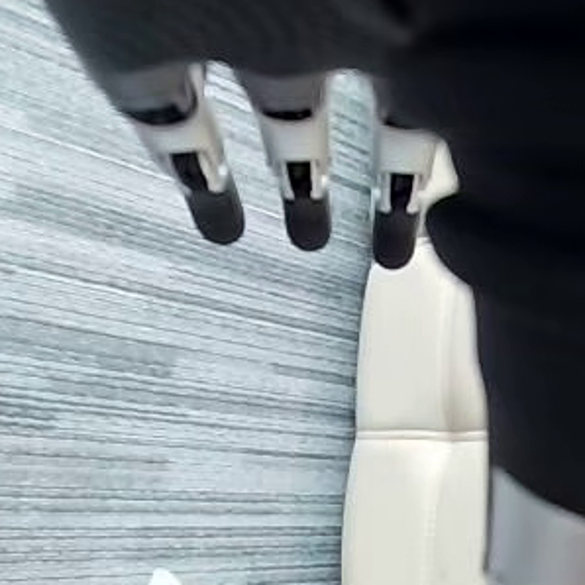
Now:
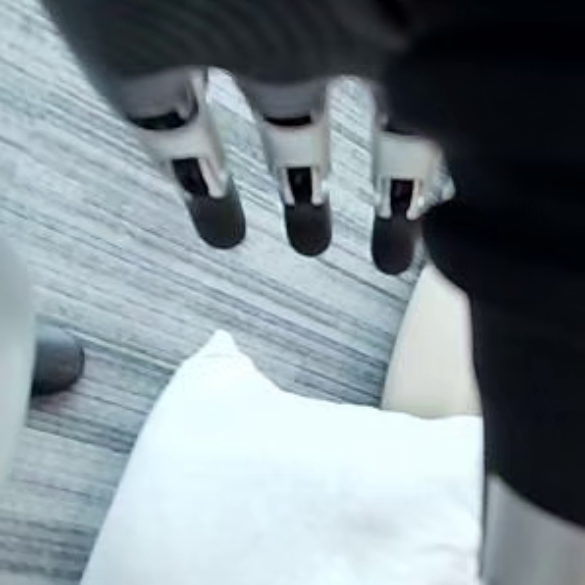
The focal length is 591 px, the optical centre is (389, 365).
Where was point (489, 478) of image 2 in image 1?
on the gripper
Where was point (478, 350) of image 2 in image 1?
on the gripper
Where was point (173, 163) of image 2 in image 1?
on the gripper
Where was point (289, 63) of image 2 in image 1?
on the gripper
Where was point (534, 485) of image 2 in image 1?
on the gripper
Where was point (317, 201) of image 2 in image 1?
on the gripper
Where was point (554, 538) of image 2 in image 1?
on the gripper
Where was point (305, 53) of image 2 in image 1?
on the gripper
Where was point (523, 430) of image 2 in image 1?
on the gripper
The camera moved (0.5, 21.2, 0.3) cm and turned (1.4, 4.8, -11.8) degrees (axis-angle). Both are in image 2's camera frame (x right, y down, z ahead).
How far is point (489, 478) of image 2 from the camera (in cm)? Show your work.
In image 1: it moves with the camera, so can't triangulate
Estimated depth ≈ 6.9 cm
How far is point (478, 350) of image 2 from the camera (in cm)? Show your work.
In image 1: it moves with the camera, so can't triangulate
Estimated depth ≈ 6.3 cm
